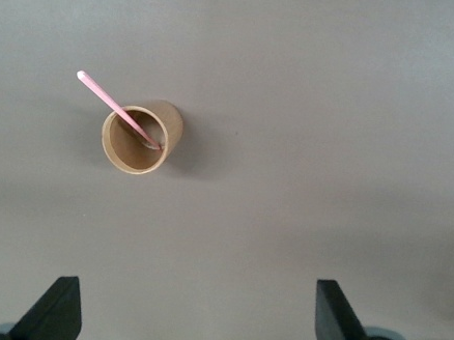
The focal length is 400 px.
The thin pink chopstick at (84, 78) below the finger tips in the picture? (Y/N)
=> N
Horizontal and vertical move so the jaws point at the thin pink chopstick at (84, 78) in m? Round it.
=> left 0.12 m, up 0.09 m
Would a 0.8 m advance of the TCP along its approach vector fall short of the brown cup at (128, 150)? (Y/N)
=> N
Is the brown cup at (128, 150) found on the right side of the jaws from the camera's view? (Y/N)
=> N
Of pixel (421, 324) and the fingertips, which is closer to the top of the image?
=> the fingertips
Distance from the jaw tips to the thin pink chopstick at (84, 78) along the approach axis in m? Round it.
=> 0.23 m
